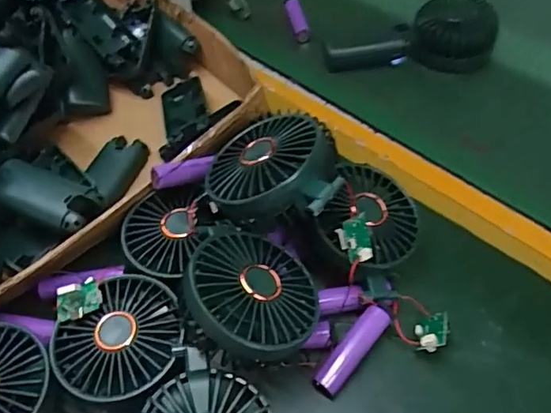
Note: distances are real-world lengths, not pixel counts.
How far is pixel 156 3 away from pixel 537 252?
17.16 inches

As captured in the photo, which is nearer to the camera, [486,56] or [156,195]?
[156,195]

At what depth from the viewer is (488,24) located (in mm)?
520

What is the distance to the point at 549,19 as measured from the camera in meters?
0.735

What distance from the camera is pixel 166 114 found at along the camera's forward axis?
1.630 feet

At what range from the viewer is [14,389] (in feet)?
1.053

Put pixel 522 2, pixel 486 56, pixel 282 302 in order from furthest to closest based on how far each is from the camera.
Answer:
pixel 522 2 > pixel 486 56 > pixel 282 302

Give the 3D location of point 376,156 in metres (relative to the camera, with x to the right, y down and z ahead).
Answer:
(0.092, -0.045, 0.470)

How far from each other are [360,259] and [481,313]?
0.348ft

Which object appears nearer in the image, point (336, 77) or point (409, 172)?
point (409, 172)

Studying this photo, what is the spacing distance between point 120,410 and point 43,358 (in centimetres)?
6.2

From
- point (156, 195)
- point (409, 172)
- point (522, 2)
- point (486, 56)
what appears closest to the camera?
point (156, 195)

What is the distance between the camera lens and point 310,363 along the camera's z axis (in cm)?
35.0

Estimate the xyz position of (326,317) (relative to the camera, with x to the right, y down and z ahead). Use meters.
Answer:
(0.037, 0.080, 0.370)

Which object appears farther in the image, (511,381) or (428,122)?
(428,122)

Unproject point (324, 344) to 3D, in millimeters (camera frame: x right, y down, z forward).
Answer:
(34, 97, 358)

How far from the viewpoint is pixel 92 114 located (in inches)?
20.17

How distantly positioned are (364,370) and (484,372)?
0.081 meters

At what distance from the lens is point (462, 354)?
35.4cm

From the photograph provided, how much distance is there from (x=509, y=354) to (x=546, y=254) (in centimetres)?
9.4

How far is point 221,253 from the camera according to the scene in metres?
0.323

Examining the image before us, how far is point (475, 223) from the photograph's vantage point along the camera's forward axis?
423 millimetres

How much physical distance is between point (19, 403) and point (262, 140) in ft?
0.752
